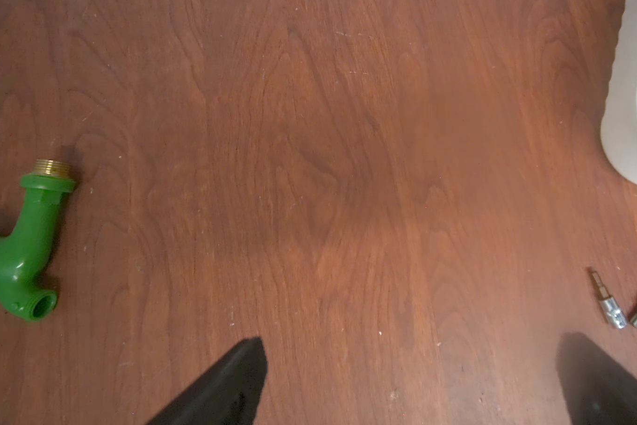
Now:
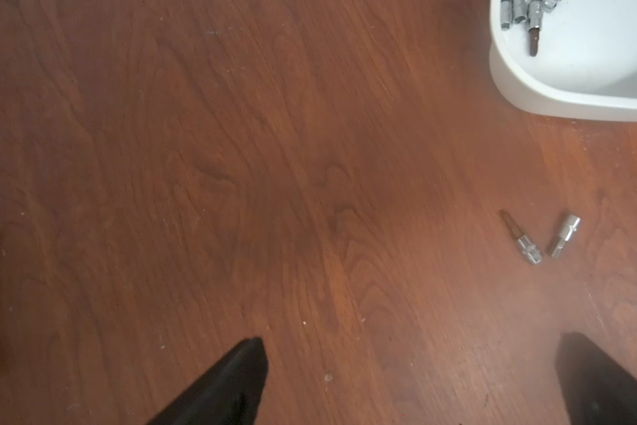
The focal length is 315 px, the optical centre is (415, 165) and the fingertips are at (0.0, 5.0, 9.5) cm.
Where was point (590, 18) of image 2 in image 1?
out of view
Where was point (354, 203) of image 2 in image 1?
[448, 226]
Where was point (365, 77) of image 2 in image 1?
[479, 110]
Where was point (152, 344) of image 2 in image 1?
[222, 319]
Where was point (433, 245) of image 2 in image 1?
[519, 285]
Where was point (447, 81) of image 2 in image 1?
[555, 133]
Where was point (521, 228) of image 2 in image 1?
[608, 290]
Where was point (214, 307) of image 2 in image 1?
[292, 296]
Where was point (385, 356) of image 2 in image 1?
[455, 385]
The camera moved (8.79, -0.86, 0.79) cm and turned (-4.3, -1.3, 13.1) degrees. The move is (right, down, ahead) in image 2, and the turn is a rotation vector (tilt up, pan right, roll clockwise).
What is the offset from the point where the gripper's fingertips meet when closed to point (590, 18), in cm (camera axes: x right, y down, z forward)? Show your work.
Match in image 1: out of view, so can't triangulate
Depth ≈ 25.2 cm
Right of the camera ≈ 14.1 cm
Down from the camera ≈ -11.0 cm
Offset = (right, down, depth) - fingertips = (14.1, -11.0, 25.2) - (0.0, 5.0, 9.5) = (14.1, -16.0, 15.7) cm
If I closed now, would that point be between the fingertips? no
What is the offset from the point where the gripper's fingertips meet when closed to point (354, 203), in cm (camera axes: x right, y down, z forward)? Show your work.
Match in image 1: (448, 226)
Lens distortion: small
Without the rotation = (448, 226) rotated by (4.3, 1.3, -13.1) degrees = (465, 192)
Disparity in x = 465 - 354 = 111 px
Pixels from centre = 465 - 415 = 50 px
Depth = (focal length × move right - pixels from centre × move ahead) / disparity = (315 × 8.79 - 50 × 0.79) / 111 = (2768.85 - 39.5) / 111 = 2729.35 / 111 = 24.6 cm
Right of the camera ≈ -4.8 cm
Down from the camera ≈ 2.8 cm
Offset = (right, down, depth) - fingertips = (-4.8, 2.8, 24.6) - (0.0, 5.0, 9.5) = (-4.8, -2.2, 15.1) cm
If I closed now, would that point be between the fingertips? no
